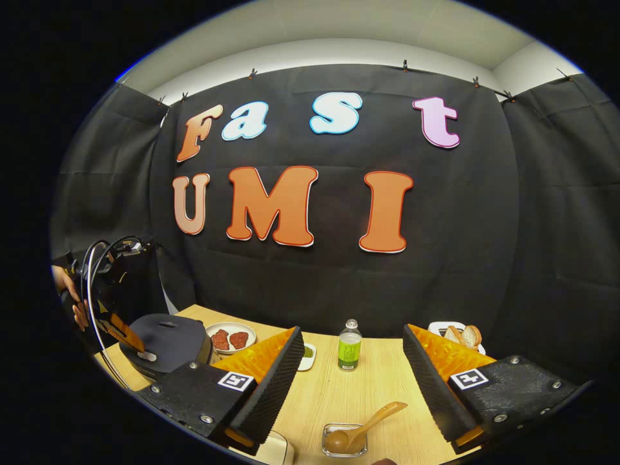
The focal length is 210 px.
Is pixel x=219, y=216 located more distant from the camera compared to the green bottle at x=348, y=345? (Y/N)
Y
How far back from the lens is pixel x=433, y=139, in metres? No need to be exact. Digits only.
0.56
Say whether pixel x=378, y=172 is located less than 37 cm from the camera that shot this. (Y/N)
N
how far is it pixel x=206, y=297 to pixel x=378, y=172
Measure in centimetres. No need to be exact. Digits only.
92
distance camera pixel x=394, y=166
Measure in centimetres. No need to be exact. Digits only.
60
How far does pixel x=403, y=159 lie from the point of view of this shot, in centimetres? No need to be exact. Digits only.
59
